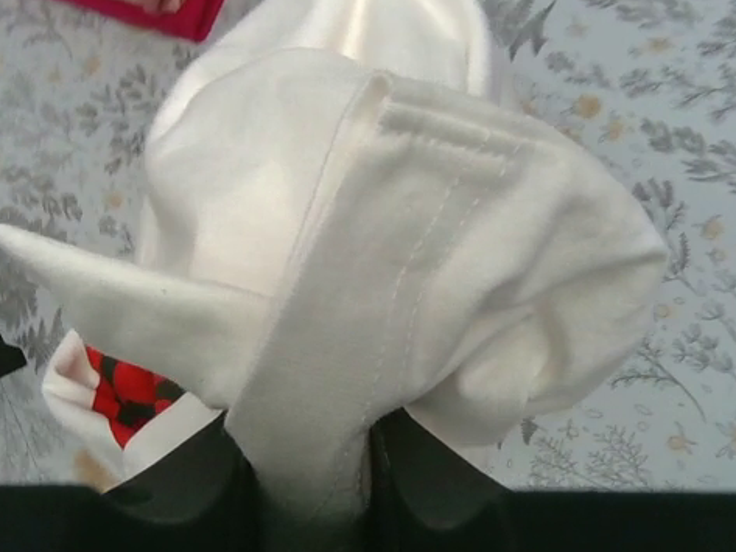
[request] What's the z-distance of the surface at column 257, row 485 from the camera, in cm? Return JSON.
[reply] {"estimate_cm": 7.5}
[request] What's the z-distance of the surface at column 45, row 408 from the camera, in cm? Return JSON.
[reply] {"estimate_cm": 49.3}
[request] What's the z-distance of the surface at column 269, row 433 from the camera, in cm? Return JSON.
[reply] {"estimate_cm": 9.7}
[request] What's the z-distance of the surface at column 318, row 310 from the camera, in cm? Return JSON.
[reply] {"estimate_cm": 9.8}
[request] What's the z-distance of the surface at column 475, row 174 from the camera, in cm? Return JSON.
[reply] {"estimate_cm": 10.5}
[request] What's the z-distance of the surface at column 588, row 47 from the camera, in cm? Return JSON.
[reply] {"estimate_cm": 49.1}
